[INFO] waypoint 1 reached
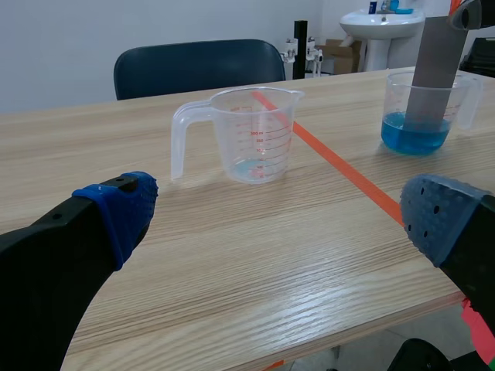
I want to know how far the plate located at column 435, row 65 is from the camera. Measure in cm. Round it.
About 34 cm
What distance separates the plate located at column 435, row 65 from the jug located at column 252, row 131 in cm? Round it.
About 23 cm
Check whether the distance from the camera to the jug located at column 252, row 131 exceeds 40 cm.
No
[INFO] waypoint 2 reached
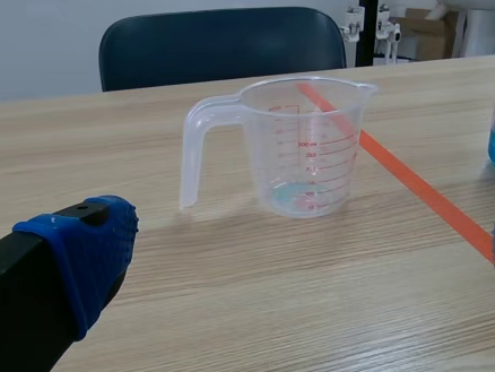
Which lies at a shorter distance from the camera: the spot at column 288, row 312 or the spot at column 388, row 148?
The spot at column 288, row 312
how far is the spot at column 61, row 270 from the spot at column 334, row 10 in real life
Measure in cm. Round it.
About 230 cm
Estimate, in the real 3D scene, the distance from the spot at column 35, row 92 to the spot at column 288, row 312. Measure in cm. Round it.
About 173 cm
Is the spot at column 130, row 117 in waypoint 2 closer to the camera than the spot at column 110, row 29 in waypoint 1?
Yes
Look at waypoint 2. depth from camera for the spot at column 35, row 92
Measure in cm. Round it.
About 172 cm
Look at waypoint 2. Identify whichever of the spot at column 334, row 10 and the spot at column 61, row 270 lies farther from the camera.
The spot at column 334, row 10
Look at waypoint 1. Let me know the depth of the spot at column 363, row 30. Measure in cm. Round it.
About 224 cm
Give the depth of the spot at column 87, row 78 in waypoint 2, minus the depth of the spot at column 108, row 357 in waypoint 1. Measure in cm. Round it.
159 cm
